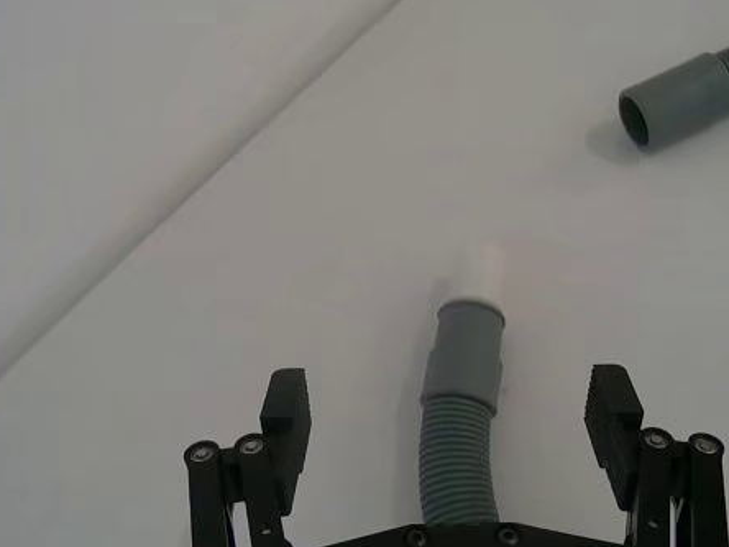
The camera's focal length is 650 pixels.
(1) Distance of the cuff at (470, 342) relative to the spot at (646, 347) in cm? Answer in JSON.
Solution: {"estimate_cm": 6.0}
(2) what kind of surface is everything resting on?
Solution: a plain, pale surface
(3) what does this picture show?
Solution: it shows an open black gripper around a grey ribbed hose with a white tip, with another grey tube end off to the upper right.
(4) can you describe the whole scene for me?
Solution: a black two-fingered gripper is open at the bottom of the view, with a ribbed grey hose between its fingers. the hose ends in a smooth grey cuff with a white piece sticking out of it, and another grey tube end with an open mouth is at the upper right. the background is plain and pale, with a diagonal line running across the upper left.
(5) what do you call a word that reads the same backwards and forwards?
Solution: a palindrome
